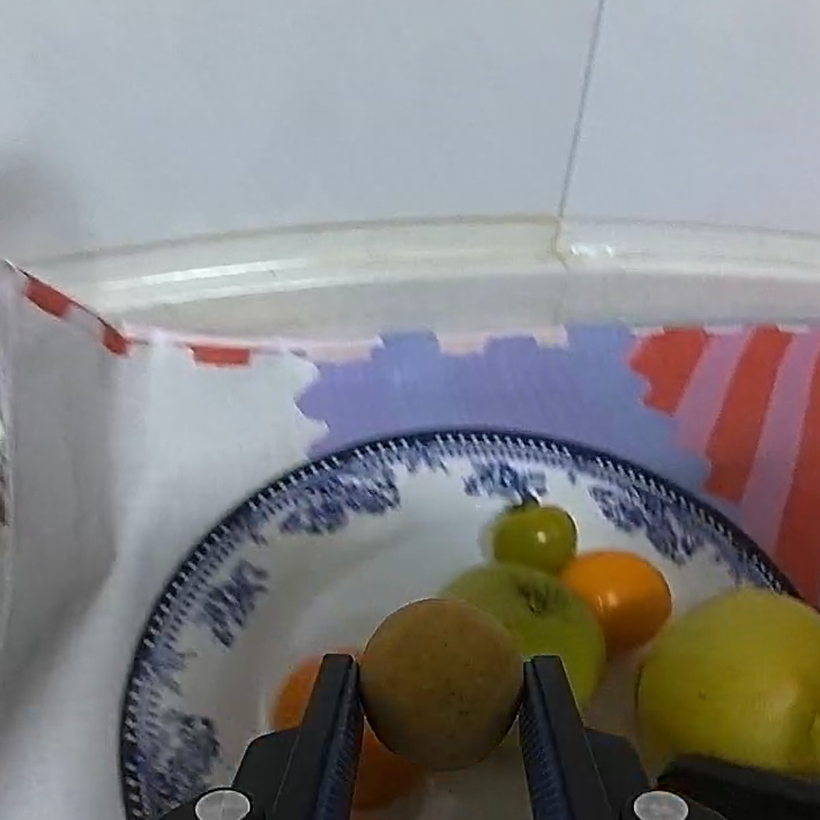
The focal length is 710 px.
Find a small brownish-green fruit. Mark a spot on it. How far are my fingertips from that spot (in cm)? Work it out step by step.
Where the fingertips would meet: at (439, 681), depth ≈ 13.1 cm
Small brownish-green fruit: at (438, 672), depth ≈ 10.3 cm
Forward = object depth - fingertip depth = 10.3 - 13.1 = -2.8 cm
Right of the fingertips ≈ 0.0 cm
Down from the fingertips ≈ -0.9 cm
Total distance = √(forward² + right² + down²) = √((-2.8)² + 0.0² + (-0.9)²) = 2.9 cm
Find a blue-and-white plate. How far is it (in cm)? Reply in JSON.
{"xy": [362, 531], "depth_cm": 23.5}
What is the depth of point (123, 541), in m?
0.23
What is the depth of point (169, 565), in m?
0.22
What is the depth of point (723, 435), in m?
0.30
